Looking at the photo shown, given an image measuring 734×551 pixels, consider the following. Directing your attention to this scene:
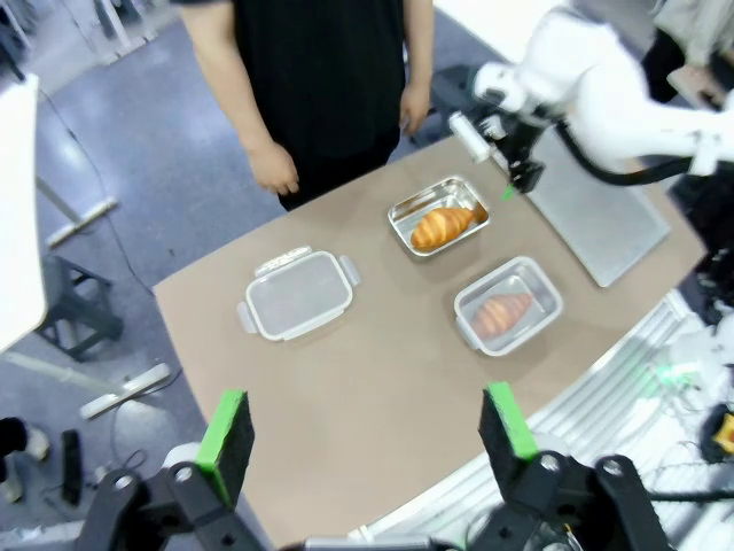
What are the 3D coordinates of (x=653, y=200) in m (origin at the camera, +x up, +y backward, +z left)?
(0.210, -0.884, -0.740)

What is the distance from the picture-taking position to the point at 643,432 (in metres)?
0.80

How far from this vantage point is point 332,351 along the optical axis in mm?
743

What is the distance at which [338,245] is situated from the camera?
0.82 metres

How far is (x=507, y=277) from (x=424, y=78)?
49.2 centimetres

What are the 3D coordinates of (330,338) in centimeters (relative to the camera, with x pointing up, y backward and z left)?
(-10.2, -75.1, 6.5)

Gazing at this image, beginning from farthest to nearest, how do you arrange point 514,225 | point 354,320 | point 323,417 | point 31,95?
1. point 31,95
2. point 514,225
3. point 354,320
4. point 323,417

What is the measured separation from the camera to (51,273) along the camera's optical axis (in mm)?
1318

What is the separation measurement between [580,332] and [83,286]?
205.7cm

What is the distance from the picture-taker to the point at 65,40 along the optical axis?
2612 mm

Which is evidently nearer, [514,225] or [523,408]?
[523,408]

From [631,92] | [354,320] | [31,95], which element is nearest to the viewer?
[631,92]

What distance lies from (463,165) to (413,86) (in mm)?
221

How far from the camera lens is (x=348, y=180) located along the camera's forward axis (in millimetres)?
1044

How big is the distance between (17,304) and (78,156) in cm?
177.4

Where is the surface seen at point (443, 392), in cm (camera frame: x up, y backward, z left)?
(-19.6, -71.5, -13.6)

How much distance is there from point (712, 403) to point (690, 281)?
1297 millimetres

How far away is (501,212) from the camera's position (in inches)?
33.75

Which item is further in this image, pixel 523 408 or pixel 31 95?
pixel 31 95

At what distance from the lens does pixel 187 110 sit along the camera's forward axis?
84.39 inches

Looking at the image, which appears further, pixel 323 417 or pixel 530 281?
pixel 530 281

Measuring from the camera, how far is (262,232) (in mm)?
835

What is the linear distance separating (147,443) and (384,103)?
157.3 cm
